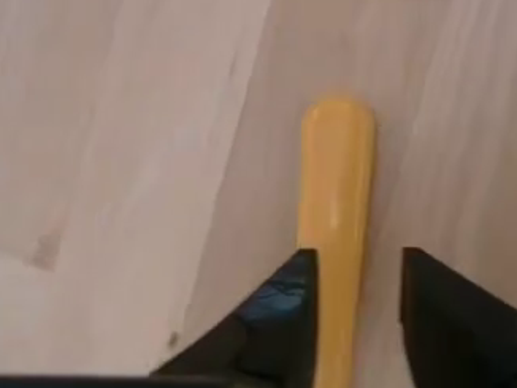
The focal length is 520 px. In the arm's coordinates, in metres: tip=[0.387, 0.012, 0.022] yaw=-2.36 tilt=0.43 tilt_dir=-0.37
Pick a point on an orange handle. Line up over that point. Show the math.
Orange handle: at (333, 160)
Going straight down, the gripper lands at: (359, 268)
Offset right in the image ≈ -0.006 m
Offset up in the image ≈ 0.026 m
Image right, in the arm's axes = (cos(yaw), sin(yaw)) = (cos(-2.36), sin(-2.36)) = (-0.710, -0.704)
Image up, in the arm's axes = (-sin(yaw), cos(yaw)) = (0.704, -0.710)
Move = offset right × image right + offset up × image up = -0.006 × (-0.710, -0.704) + 0.026 × (0.704, -0.710) = (0.023, -0.014) m
Target = tip + move = (0.387, 0.012) + (0.023, -0.014) = (0.410, -0.002) m
Length of the move = √(0.023² + (-0.014)²) = 0.027 m
Lined up before the move (within 0.02 m)? 0.027 ≥ 0.02, so no
